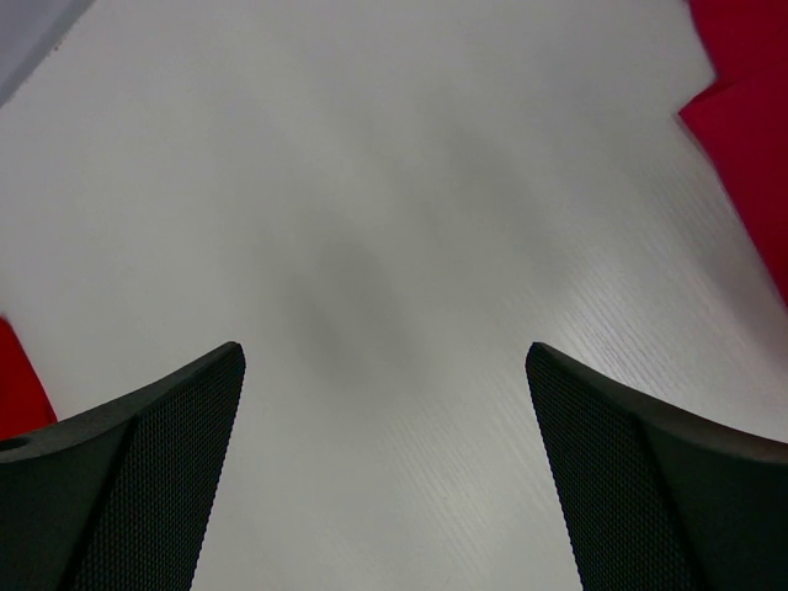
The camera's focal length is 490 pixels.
(1) How far must the jaws travel forward to reach the level of the crimson cloth @ column 736, row 117?
[a] 6 cm [b] 3 cm [c] 13 cm
Solution: c
(2) How far should the hand move laterally to line up with the crimson cloth @ column 736, row 117?
[a] 17 cm to the left [b] 17 cm to the right
Solution: b
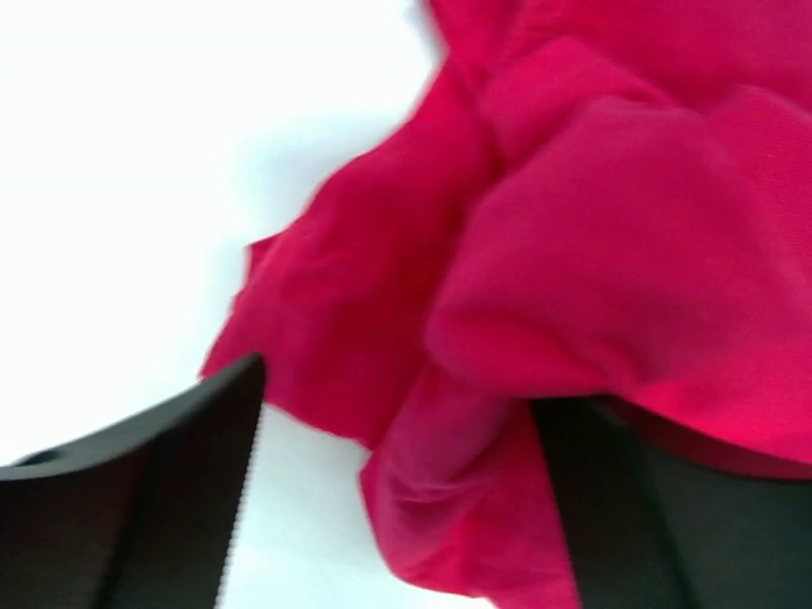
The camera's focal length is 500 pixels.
(3) How far should the hand move laterally to line up with the crimson cloth @ column 581, row 222?
[a] 4 cm to the left [b] 4 cm to the right
Solution: b
